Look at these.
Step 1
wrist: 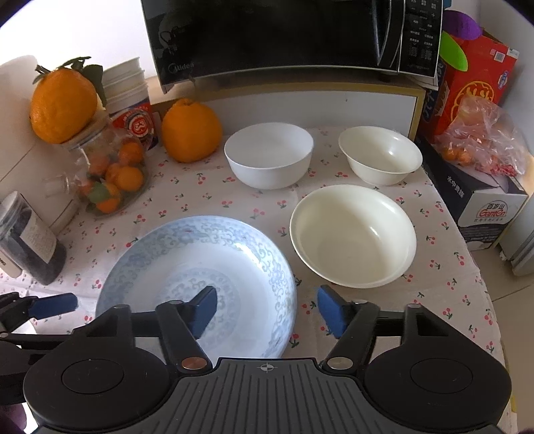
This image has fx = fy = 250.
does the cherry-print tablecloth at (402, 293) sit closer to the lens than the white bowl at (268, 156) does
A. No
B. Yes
B
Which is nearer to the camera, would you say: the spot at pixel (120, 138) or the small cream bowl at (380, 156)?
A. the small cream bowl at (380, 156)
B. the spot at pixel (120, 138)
B
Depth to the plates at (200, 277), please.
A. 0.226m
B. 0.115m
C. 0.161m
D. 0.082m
A
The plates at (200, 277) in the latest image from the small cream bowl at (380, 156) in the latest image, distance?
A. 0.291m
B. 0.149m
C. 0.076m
A
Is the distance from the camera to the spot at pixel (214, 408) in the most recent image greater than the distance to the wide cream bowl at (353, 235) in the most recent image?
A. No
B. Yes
A
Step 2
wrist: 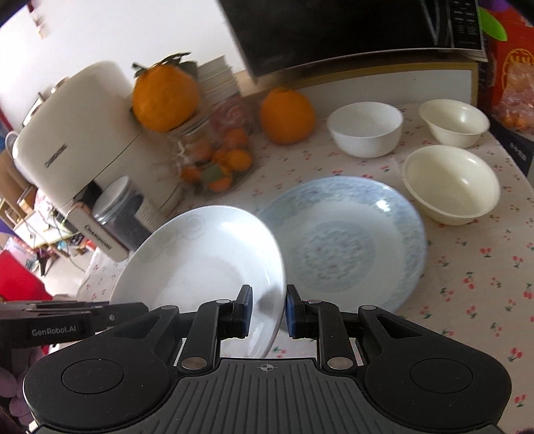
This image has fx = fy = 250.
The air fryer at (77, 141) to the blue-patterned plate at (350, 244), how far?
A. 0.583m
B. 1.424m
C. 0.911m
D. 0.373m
D
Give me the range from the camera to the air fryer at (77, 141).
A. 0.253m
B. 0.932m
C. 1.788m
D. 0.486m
A
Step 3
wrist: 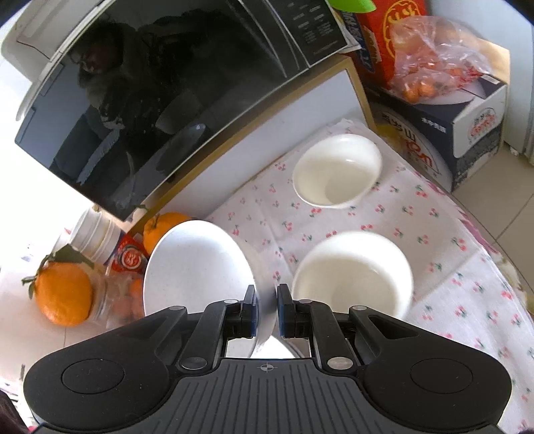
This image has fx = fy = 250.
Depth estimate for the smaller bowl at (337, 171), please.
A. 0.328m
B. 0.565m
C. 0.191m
A
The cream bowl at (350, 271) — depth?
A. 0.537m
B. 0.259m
B
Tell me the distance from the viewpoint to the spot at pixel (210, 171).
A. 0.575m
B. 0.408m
B
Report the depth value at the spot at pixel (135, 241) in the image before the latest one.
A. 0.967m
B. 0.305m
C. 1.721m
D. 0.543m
B
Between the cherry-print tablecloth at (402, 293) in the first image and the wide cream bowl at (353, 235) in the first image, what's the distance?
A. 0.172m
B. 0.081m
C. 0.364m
B
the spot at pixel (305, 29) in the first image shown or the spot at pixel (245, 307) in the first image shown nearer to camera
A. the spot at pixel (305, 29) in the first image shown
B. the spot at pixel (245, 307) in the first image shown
B
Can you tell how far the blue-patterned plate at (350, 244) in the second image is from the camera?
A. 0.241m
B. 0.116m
A
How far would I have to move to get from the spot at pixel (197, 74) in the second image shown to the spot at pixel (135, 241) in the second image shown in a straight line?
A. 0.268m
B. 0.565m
A
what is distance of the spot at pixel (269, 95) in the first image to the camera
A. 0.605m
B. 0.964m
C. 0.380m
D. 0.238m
C
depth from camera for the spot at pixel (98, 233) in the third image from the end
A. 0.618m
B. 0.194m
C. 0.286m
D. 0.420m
C
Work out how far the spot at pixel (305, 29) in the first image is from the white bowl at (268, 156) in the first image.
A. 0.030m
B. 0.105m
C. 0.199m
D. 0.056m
C
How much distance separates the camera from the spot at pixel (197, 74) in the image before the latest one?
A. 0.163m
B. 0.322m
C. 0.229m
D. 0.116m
B
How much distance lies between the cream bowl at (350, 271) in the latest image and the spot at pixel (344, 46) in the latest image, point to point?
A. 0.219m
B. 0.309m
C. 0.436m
B
